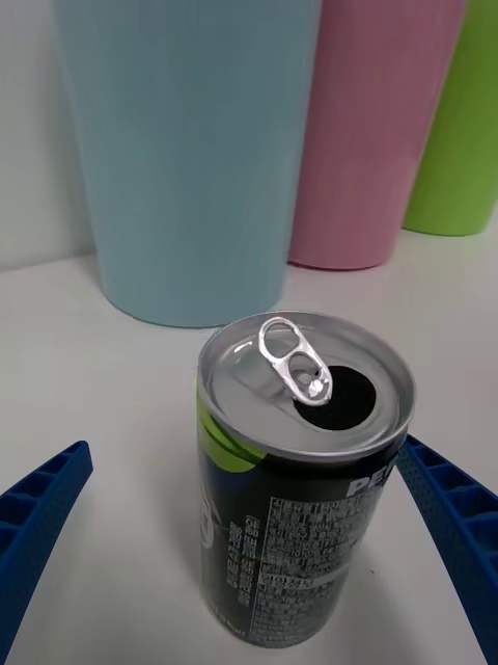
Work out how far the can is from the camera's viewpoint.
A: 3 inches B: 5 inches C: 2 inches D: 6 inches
A

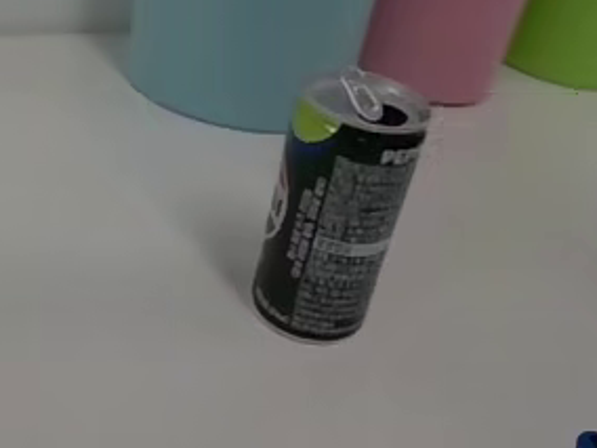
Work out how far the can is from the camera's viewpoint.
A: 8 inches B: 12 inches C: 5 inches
B

